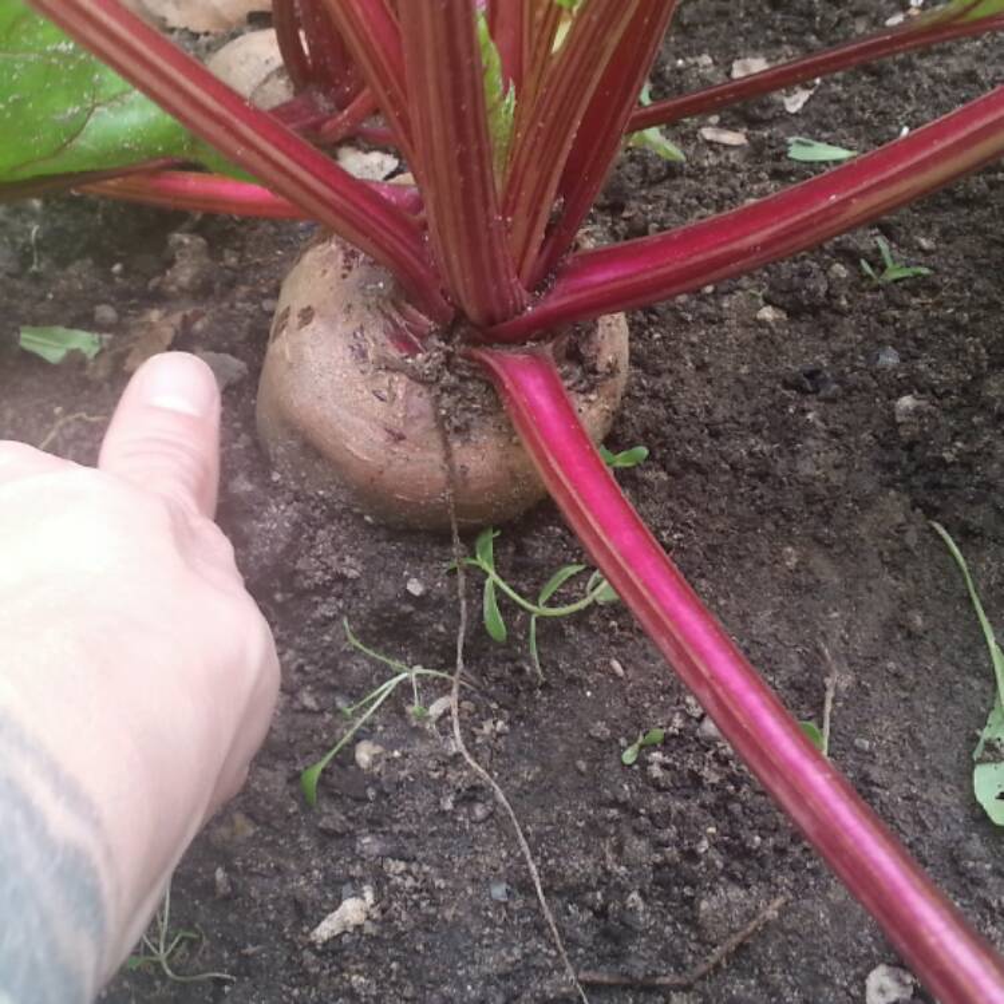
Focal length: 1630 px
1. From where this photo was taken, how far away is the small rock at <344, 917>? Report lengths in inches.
Close to 14.9 inches.
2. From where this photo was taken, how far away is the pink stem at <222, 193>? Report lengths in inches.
Close to 16.6 inches.
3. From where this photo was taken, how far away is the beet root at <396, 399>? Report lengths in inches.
Close to 15.7 inches.
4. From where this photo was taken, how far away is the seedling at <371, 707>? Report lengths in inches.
Close to 15.9 inches.
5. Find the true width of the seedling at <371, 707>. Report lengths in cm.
Probably around 3.0 centimeters.
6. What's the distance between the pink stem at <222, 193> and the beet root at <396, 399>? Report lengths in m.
Close to 0.075 meters.
